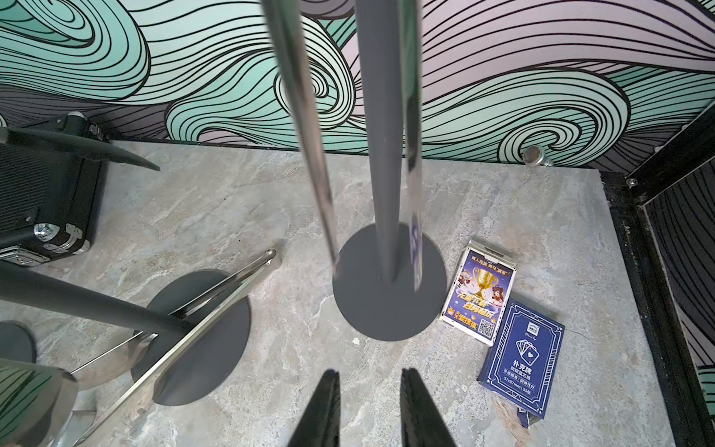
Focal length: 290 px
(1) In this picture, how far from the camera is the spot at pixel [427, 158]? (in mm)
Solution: About 452 millimetres from the camera.
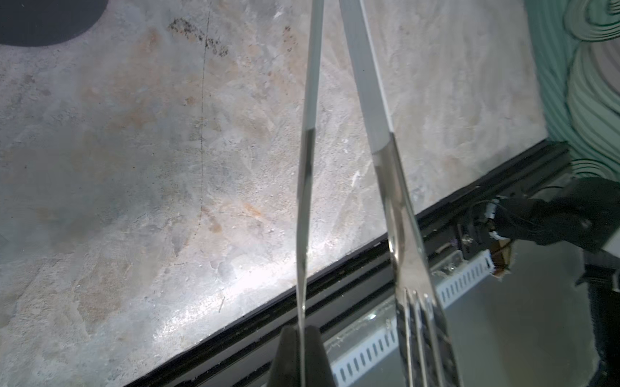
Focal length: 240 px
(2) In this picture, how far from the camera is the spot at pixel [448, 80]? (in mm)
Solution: About 412 millimetres from the camera.
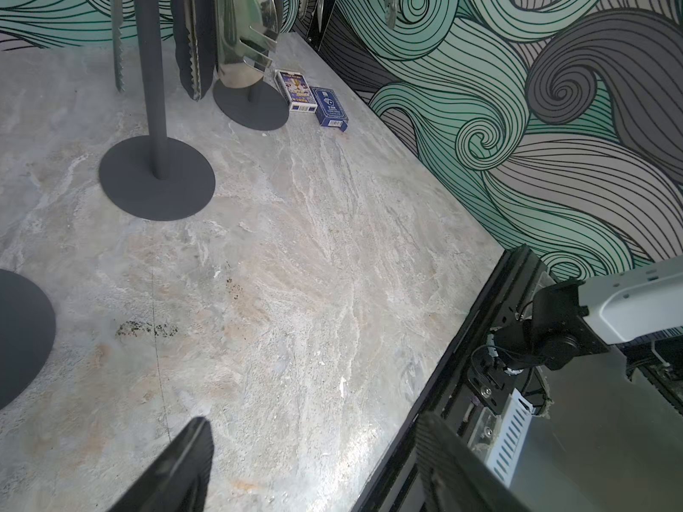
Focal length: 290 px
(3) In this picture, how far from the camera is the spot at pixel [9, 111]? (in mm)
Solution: About 326 millimetres from the camera.
